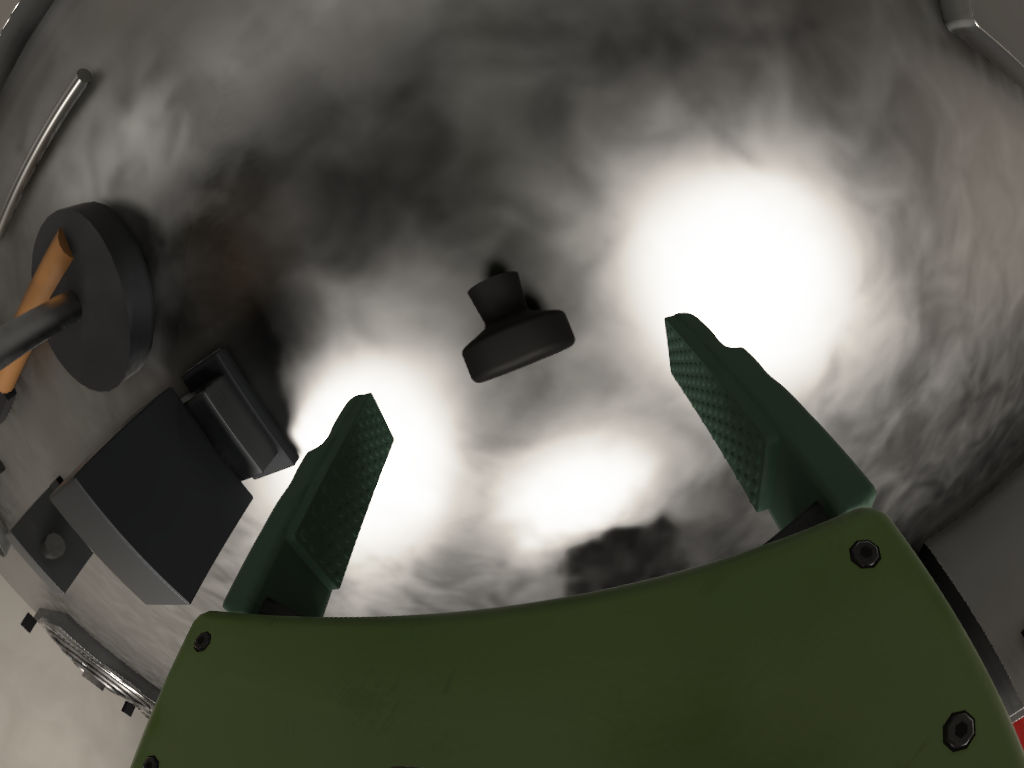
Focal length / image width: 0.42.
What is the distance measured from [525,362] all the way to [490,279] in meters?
0.045

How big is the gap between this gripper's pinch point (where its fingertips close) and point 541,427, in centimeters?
12.9

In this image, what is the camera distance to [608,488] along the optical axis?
11.66 inches

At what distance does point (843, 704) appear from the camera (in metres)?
0.022

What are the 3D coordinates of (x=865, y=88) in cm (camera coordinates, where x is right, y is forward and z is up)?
(22.1, 15.5, 18.5)

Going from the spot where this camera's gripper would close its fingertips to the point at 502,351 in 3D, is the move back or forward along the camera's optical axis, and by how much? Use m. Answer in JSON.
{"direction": "forward", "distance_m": 0.042}

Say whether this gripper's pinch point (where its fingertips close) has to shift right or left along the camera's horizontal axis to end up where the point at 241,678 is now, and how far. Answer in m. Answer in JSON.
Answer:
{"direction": "left", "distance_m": 0.040}

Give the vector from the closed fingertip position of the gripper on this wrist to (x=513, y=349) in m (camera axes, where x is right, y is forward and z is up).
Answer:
(-0.002, 0.041, 0.015)

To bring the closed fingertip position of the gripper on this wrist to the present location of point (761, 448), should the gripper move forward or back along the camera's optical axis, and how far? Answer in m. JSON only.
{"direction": "back", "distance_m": 0.071}

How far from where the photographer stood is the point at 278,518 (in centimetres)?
9.3

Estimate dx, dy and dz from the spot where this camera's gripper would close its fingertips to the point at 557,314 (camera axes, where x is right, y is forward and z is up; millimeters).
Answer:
(19, 51, 32)

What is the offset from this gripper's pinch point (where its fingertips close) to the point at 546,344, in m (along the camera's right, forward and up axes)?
(0.013, 0.043, 0.017)

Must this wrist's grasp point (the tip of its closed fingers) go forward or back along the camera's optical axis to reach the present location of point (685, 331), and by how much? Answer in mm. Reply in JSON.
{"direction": "back", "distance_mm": 25}

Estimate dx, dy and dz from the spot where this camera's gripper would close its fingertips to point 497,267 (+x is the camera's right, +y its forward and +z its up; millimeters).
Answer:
(-10, 77, 62)

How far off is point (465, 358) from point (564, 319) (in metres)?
0.051

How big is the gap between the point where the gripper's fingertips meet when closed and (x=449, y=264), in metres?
0.106

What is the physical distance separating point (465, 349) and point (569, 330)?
0.165ft

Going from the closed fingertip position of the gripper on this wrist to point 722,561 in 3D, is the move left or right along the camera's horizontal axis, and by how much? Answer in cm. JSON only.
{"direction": "right", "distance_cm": 2.2}

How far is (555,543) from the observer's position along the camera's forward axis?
1.065 feet

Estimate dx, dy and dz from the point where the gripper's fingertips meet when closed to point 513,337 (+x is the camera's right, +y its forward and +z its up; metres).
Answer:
(-0.002, 0.041, 0.020)
